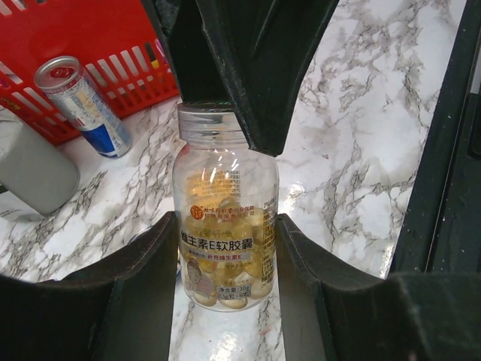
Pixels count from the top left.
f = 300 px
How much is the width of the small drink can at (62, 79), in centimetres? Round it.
Somewhere near 5 centimetres.
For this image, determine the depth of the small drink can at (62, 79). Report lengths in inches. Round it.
I'd estimate 12 inches.
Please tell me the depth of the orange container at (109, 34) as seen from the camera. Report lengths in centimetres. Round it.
Roughly 34 centimetres.
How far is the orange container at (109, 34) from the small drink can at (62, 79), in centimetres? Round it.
Looks like 8 centimetres.
